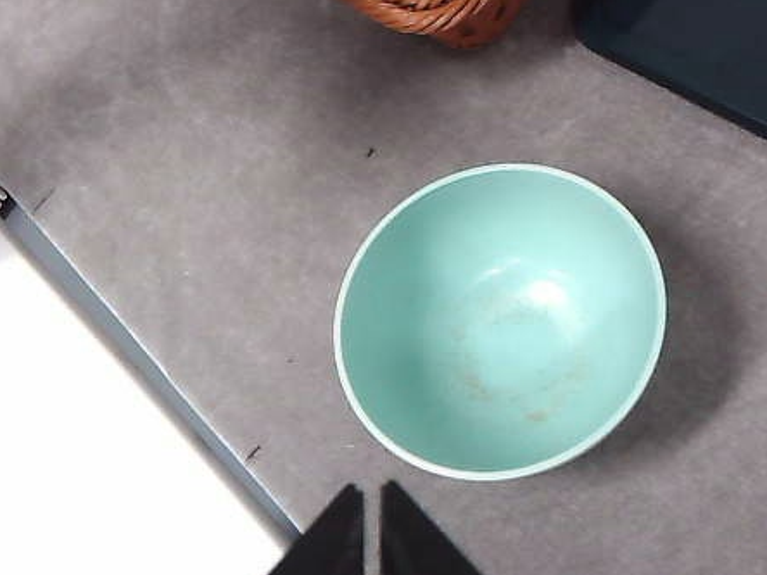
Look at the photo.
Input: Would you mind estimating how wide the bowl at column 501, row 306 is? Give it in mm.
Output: 121
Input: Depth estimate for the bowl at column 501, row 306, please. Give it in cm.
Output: 33.4
